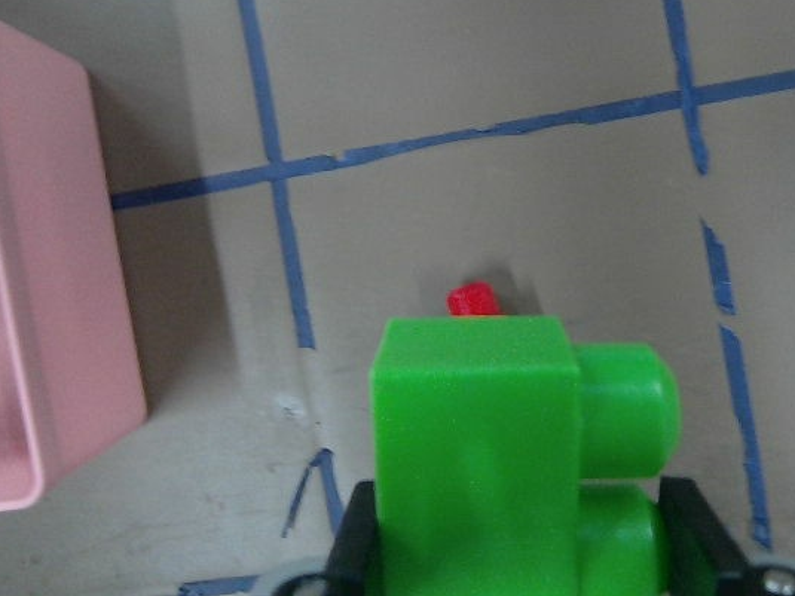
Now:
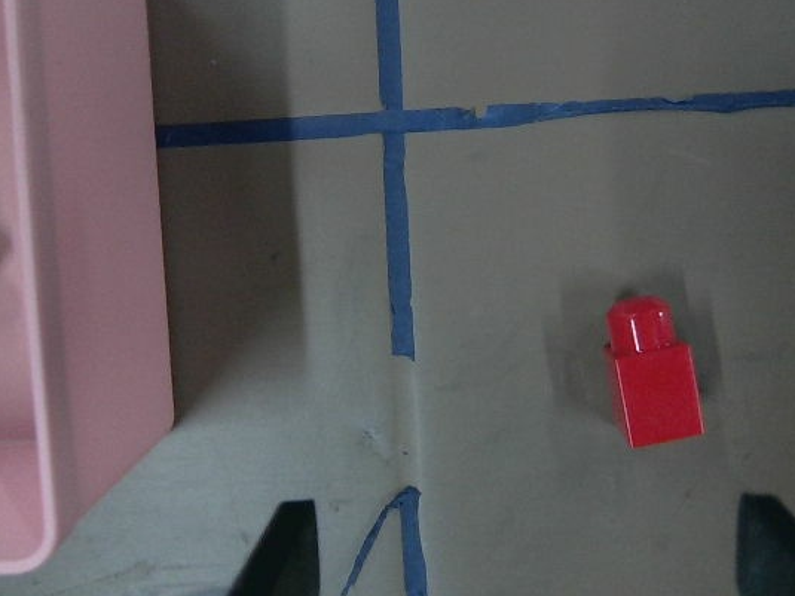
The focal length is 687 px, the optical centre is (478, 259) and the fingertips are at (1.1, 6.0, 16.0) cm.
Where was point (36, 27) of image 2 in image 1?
out of view
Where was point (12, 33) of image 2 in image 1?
out of view
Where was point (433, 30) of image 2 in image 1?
[297, 100]
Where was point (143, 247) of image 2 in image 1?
[105, 284]
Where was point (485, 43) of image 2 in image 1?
[336, 105]
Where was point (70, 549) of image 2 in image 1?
[84, 518]
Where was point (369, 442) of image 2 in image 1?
[290, 416]
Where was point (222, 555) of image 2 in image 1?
[194, 513]
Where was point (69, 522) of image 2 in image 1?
[55, 476]
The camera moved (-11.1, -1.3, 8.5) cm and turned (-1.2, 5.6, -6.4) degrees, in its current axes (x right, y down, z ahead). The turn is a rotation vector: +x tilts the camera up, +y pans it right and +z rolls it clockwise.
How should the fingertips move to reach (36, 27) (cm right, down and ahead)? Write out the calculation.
In image 1: out of view, so can't triangulate
Estimated depth ≈ 21.3 cm
Right of the camera = (x − centre x) × depth / focal length = (36 − 478) × 21.3 / 687 = -13.7 cm
Down from the camera = (y − centre y) × depth / focal length = (27 − 259) × 21.3 / 687 = -7.2 cm
Offset = (right, down, depth) − fingertips = (-13.7, -7.2, 21.3) − (1.1, 6.0, 16.0) = (-14.8, -13.2, 5.3) cm
Between the fingers? no
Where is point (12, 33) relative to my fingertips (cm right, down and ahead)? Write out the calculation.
In image 1: out of view, so can't triangulate
Estimated depth ≈ 20.3 cm
Right of the camera = (x − centre x) × depth / focal length = (12 − 478) × 20.3 / 687 = -13.8 cm
Down from the camera = (y − centre y) × depth / focal length = (33 − 259) × 20.3 / 687 = -6.7 cm
Offset = (right, down, depth) − fingertips = (-13.8, -6.7, 20.3) − (1.1, 6.0, 16.0) = (-14.9, -12.7, 4.3) cm
Between the fingers? no
